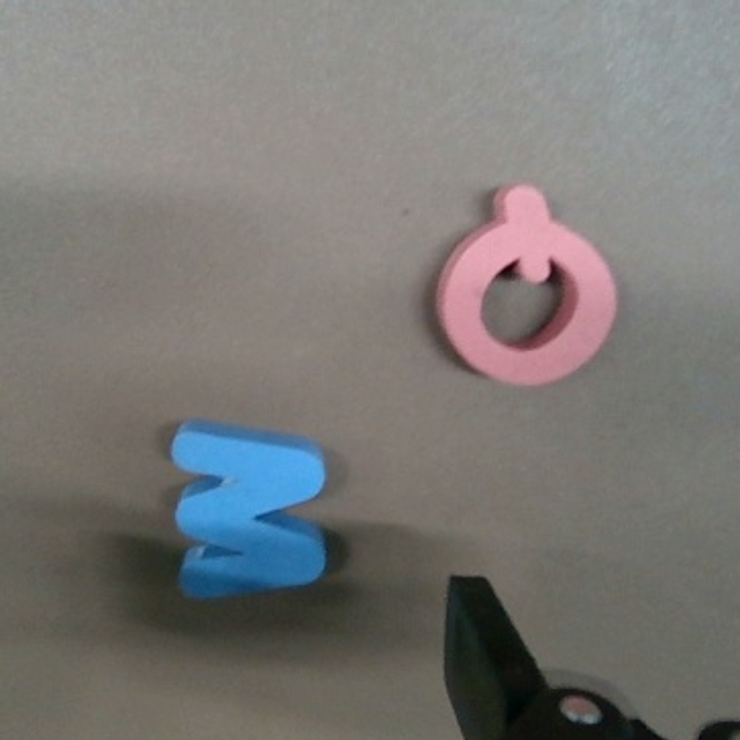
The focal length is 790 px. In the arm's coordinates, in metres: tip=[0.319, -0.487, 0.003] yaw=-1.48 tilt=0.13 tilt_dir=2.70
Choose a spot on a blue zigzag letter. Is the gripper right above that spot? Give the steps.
Blue zigzag letter: at (249, 510)
Where the gripper would land: (218, 601)
Offset right in the image ≈ 0.007 m
Offset up in the image ≈ 0.020 m
Image right, in the arm's axes = (cos(yaw), sin(yaw)) = (cos(-1.48), sin(-1.48)) = (0.091, -0.996)
Image up, in the arm's axes = (-sin(yaw), cos(yaw)) = (0.996, 0.091)
Move = offset right × image right + offset up × image up = 0.007 × (0.091, -0.996) + 0.020 × (0.996, 0.091) = (0.021, -0.005) m
Target = tip + move = (0.319, -0.487) + (0.021, -0.005) = (0.340, -0.492) m
Distance to move = √(0.021² + (-0.005)²) = 0.022 m
Lined up (within 0.02 m)? 0.022 ≥ 0.02, so no
